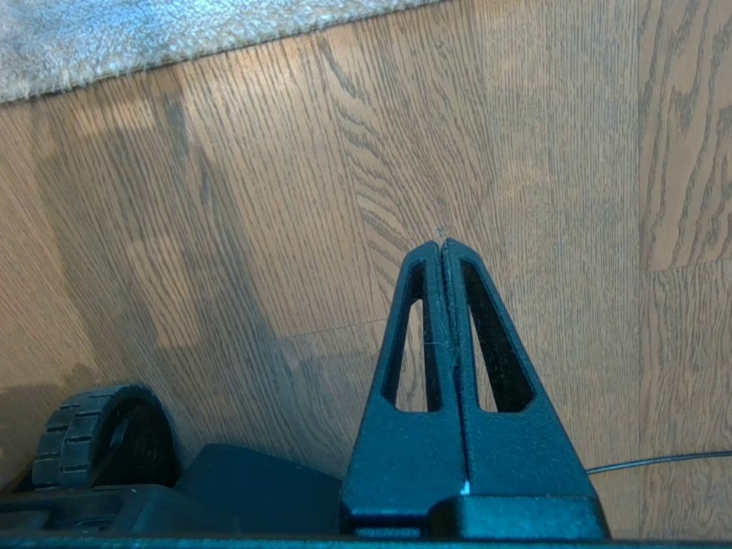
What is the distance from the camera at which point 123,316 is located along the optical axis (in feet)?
1.700

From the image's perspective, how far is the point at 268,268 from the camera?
0.483 meters

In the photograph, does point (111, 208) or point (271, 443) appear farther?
point (271, 443)

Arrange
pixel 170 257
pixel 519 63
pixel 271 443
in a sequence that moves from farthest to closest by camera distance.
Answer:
pixel 271 443, pixel 170 257, pixel 519 63

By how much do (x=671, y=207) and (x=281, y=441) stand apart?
472 mm

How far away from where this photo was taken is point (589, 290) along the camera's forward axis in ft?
1.507

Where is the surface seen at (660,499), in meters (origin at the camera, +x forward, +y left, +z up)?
(0.557, -0.353, -0.269)

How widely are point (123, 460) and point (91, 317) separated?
14.9 centimetres

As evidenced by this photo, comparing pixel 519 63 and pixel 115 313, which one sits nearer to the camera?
pixel 519 63

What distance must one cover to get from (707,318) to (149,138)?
0.554m

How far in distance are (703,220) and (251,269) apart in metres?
0.425

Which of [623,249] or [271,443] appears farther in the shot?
[271,443]

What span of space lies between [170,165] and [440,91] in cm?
24.6

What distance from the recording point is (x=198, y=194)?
0.459 m

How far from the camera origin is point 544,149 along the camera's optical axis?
16.21 inches

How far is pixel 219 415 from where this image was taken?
562 millimetres

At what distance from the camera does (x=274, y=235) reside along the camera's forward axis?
46.9cm

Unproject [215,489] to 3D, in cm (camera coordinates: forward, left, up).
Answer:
(48.4, 14.5, -20.9)

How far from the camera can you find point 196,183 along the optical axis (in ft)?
1.490

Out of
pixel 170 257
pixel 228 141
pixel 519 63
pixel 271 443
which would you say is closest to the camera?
pixel 519 63

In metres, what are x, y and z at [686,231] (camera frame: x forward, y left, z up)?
(0.429, -0.295, 0.040)

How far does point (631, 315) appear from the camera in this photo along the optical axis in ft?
1.527

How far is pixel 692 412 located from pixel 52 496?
0.608m
